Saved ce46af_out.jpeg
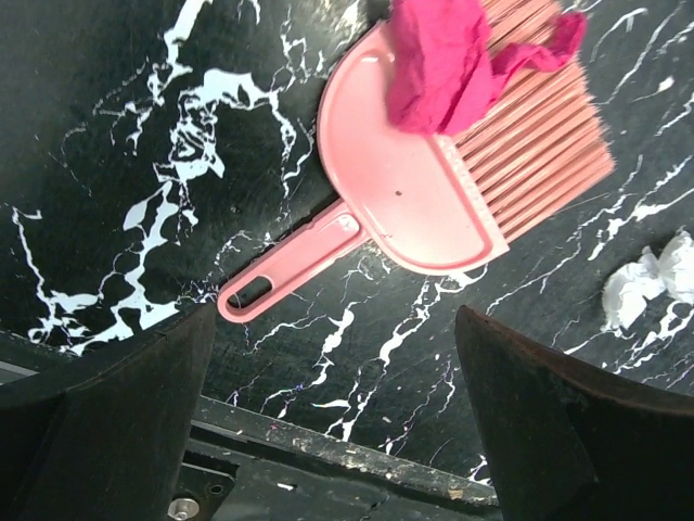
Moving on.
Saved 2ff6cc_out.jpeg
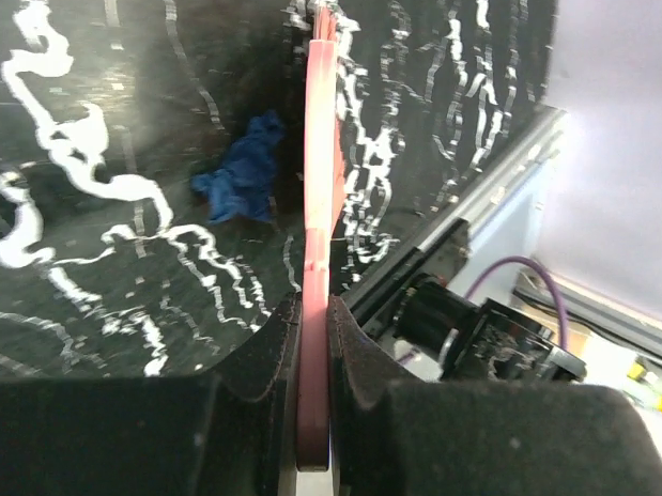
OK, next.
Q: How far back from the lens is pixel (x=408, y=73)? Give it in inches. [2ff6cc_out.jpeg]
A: That's 10.8 inches.
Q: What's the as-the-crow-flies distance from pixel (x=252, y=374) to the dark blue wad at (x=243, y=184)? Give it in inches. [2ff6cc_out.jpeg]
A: It's about 5.3 inches.
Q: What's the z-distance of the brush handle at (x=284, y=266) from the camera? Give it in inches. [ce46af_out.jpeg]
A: Around 8.0 inches.
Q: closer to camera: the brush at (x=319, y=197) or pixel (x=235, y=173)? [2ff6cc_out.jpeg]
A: The brush at (x=319, y=197) is the nearer one.
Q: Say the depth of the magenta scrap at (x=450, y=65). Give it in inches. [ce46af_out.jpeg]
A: I'd say 5.9 inches.
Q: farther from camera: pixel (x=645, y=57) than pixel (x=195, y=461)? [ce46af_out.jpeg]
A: No
